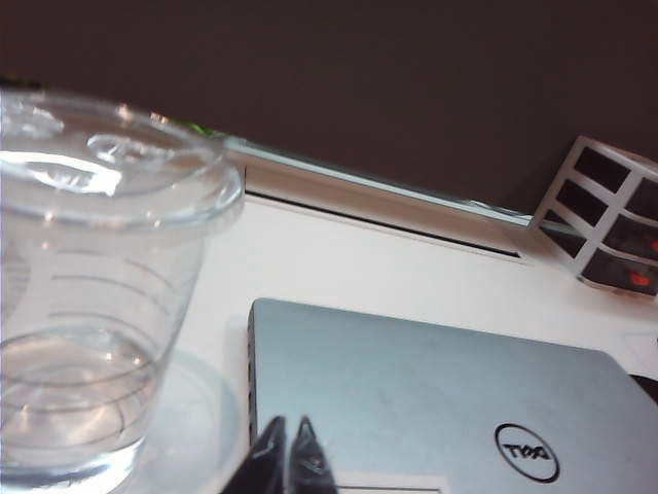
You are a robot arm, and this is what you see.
Q: Depth check: which is nearer the camera, the spot at pixel <24, 305> or the spot at pixel <49, 63>?
A: The spot at pixel <24, 305>.
Q: Depth check: which is nearer the camera, the laptop seen at <432, 402> or the spot at pixel <330, 143>?
A: The laptop seen at <432, 402>.
Q: Depth check: which is nearer the camera, the spot at pixel <641, 24> or the coffee cup seen at <98, 298>?
A: The coffee cup seen at <98, 298>.
Q: Depth check: which is nearer the camera, the spot at pixel <317, 423> or the spot at pixel <178, 249>?
A: The spot at pixel <317, 423>.
Q: Work out how far the laptop seen at <432, 402> is from the coffee cup seen at <98, 298>.
A: 8.6 inches.
Q: distance from camera to the spot at pixel <548, 424>?
A: 11.9 inches.
Q: Please compute the straight-line distance between the spot at pixel <548, 424> and the spot at pixel <330, 143>.
A: 17.0 inches.
